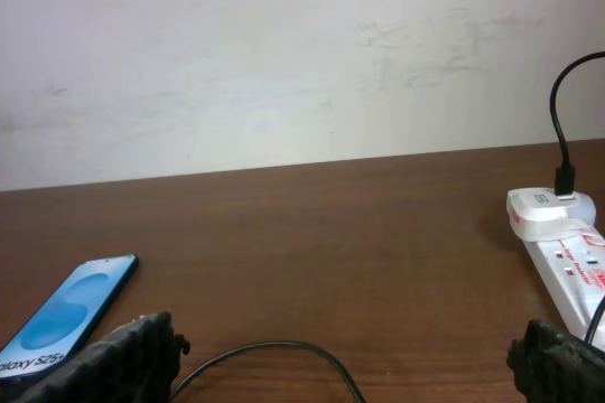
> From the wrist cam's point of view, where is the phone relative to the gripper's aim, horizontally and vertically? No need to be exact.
28 centimeters left, 18 centimeters down
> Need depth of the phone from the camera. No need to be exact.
About 34 centimeters
